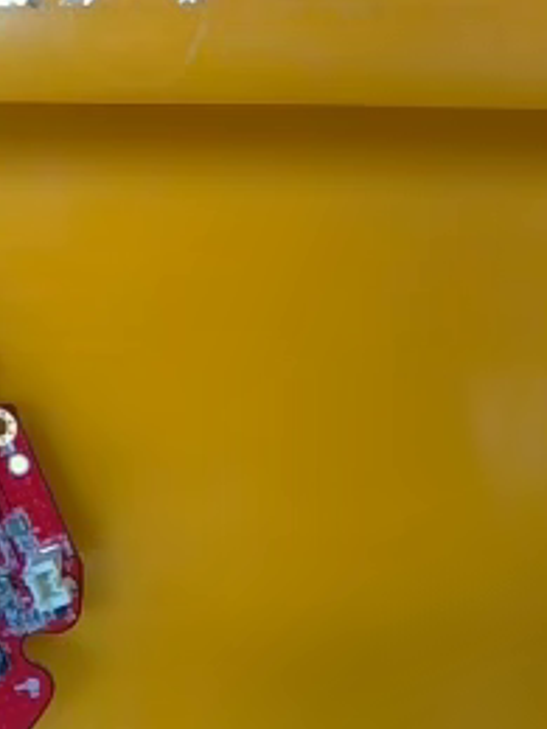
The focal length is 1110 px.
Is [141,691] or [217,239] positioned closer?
[217,239]

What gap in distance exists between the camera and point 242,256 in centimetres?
17.9

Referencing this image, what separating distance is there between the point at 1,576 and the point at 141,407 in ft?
0.121

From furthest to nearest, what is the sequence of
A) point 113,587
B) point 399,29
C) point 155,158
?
point 113,587 → point 155,158 → point 399,29

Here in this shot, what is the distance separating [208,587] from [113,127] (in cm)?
8.1

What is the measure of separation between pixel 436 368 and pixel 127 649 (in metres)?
0.074

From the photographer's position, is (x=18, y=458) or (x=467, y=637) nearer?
(x=18, y=458)

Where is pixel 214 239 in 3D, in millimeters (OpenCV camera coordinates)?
(-10, -19, 178)

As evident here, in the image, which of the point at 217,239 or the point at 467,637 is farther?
the point at 467,637

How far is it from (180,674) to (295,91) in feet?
0.414

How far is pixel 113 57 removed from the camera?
105 millimetres

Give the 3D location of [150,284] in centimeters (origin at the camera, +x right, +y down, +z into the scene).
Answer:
(-2.0, -1.2, 17.9)

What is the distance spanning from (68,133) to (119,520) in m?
0.065

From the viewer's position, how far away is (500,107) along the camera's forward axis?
0.113 m

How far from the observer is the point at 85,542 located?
19.1cm

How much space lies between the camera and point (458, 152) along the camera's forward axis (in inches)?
7.05

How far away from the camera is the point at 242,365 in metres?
0.185

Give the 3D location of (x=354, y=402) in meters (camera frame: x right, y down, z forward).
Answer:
(0.013, 0.007, 0.189)

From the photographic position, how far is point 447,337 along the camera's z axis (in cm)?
18.8

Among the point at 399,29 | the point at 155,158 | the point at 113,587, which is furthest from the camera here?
the point at 113,587

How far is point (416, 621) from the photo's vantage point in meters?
0.204

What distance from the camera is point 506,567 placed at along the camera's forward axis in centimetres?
20.3

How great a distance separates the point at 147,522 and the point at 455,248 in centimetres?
6.8
